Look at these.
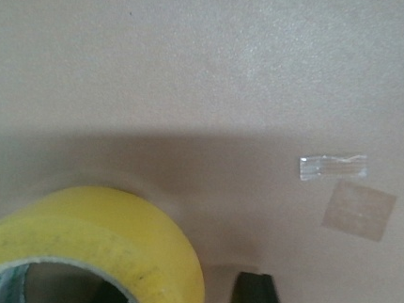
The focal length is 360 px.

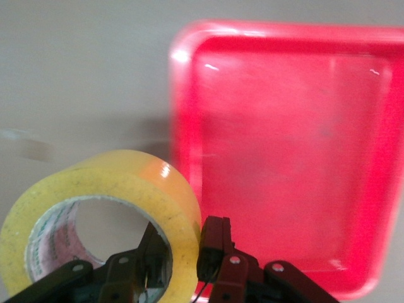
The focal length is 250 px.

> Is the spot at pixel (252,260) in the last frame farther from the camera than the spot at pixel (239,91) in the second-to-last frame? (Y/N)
N
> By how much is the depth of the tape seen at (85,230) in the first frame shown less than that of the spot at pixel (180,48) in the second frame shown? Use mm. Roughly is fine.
121 millimetres
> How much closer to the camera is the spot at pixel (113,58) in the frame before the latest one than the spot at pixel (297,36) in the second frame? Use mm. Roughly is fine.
76 millimetres
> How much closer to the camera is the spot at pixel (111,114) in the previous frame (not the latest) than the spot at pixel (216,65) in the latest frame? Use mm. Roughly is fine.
99 millimetres
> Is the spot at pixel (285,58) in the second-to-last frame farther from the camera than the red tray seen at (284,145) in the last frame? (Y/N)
N
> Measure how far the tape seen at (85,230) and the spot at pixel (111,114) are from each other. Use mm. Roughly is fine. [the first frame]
Approx. 63 millimetres
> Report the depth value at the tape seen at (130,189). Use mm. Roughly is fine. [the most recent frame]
Approx. 115 millimetres
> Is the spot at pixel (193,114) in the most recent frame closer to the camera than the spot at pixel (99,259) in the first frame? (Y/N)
N
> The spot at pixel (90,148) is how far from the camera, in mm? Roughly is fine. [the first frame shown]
Approx. 170 millimetres
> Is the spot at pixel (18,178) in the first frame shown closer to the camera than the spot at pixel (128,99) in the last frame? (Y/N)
Y
